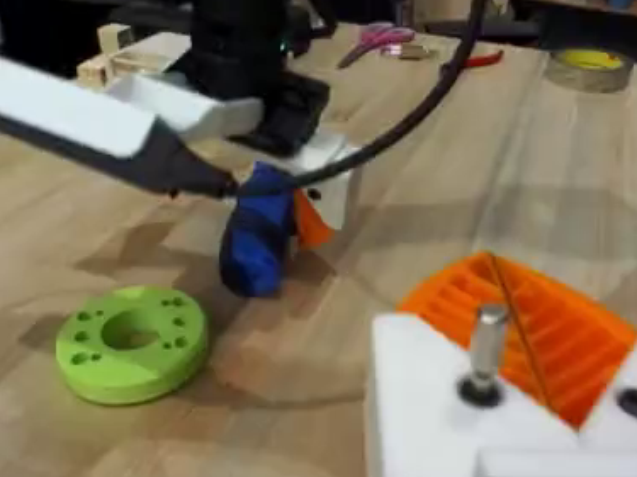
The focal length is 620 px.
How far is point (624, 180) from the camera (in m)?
0.590
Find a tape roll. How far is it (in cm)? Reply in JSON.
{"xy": [588, 70], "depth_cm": 77.5}
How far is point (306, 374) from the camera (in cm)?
37.7
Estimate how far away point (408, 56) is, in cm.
87.8
